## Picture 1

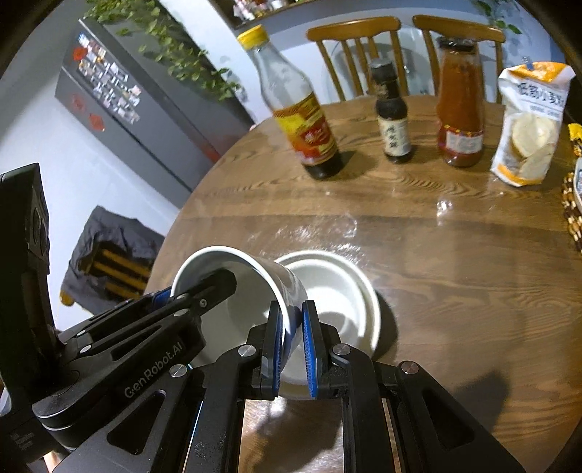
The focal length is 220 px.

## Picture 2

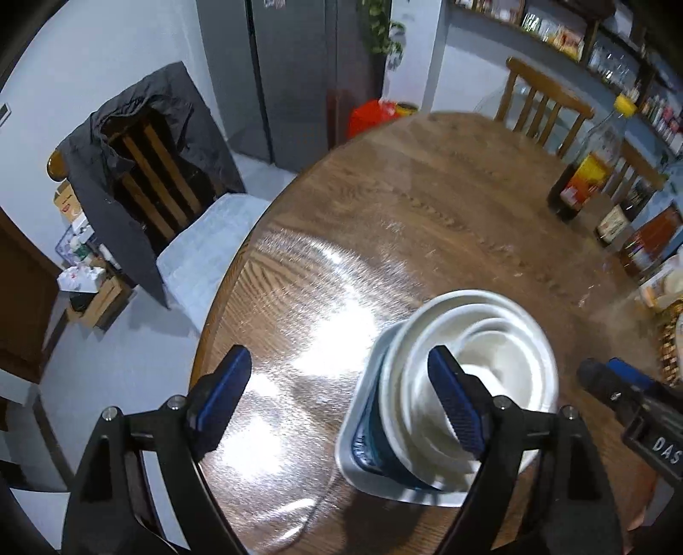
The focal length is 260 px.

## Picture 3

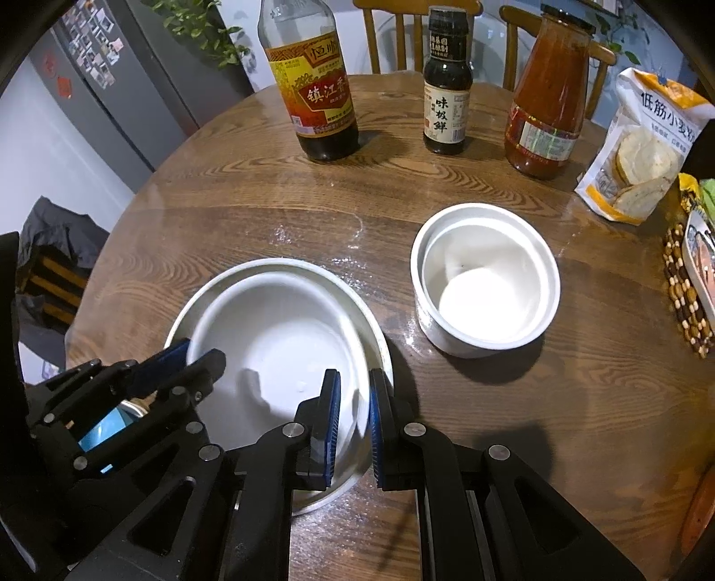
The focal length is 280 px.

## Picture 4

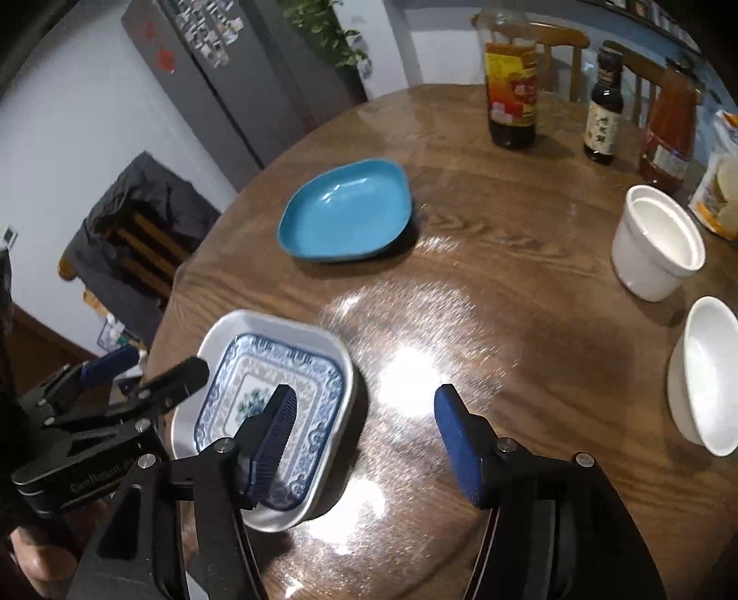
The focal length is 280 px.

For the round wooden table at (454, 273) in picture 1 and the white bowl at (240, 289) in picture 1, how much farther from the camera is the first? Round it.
4 centimeters, approximately.
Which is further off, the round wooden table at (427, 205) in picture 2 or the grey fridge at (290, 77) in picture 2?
The grey fridge, by depth.
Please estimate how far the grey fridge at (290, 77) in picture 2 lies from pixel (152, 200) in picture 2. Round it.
Roughly 80 centimeters.
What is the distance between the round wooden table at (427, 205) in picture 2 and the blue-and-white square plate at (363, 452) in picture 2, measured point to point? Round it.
28 centimeters
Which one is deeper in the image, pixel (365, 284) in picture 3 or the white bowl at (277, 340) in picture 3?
That's pixel (365, 284) in picture 3.
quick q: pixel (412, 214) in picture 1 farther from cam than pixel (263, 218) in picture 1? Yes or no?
no
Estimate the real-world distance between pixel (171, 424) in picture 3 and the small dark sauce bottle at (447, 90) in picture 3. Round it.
29 centimeters or so.
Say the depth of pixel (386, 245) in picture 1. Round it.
Looks like 25 centimeters.
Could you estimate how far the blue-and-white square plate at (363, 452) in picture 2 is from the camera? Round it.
It's roughly 17 centimeters from the lens.
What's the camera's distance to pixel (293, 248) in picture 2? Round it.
I'd estimate 27 centimeters.
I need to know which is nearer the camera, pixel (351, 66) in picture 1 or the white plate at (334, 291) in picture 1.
The white plate at (334, 291) in picture 1 is closest.
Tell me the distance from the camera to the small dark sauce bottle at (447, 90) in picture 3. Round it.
Approximately 17 centimeters.
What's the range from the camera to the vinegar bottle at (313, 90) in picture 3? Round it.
Depth: 18 centimeters.
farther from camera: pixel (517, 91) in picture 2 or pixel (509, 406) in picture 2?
I think pixel (517, 91) in picture 2.
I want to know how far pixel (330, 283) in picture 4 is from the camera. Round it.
24 centimeters, roughly.
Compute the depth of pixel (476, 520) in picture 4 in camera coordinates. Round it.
About 13 centimeters from the camera.
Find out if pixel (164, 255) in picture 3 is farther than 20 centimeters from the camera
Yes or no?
yes
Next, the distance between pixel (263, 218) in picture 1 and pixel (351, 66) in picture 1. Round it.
Roughly 98 centimeters.
